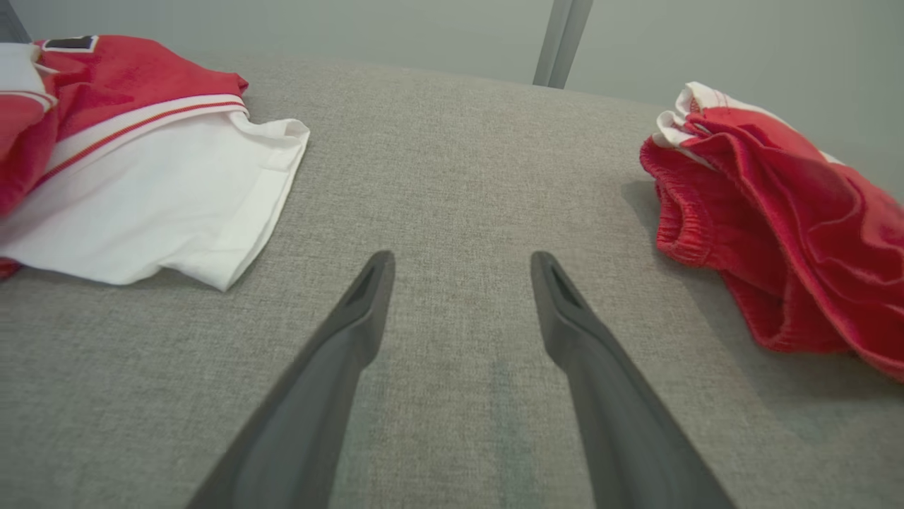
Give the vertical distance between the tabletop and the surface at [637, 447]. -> 7.2 cm
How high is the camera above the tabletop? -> 13.3 cm
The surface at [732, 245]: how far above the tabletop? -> 2.3 cm
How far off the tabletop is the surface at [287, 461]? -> 6.5 cm
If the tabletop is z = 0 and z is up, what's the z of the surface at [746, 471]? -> 0.0 cm
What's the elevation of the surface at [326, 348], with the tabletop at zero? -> 6.2 cm
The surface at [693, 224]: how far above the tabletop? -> 2.4 cm
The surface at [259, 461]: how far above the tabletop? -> 6.7 cm
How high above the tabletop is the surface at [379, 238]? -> 0.0 cm
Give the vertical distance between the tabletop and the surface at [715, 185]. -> 3.5 cm
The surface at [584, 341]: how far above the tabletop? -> 6.7 cm
